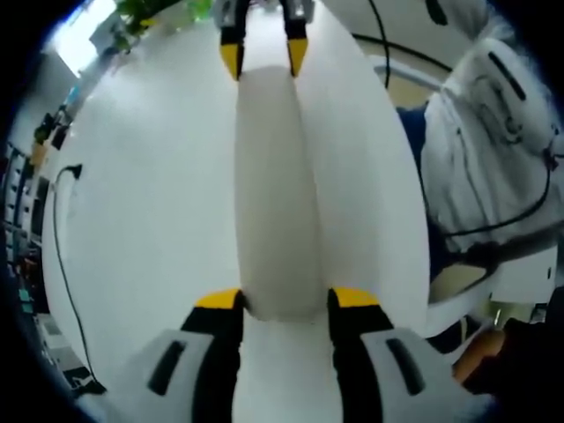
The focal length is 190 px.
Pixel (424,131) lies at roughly 21.7 centimetres from the camera.
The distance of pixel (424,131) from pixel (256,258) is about 30.6 centimetres.
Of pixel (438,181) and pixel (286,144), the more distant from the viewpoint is pixel (438,181).
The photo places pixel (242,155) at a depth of 12.6 centimetres.
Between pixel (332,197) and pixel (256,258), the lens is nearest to pixel (256,258).
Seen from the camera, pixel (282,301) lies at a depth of 10.1 centimetres.
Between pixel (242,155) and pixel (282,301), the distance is 10.2 centimetres.
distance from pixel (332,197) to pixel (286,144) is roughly 5.9 centimetres
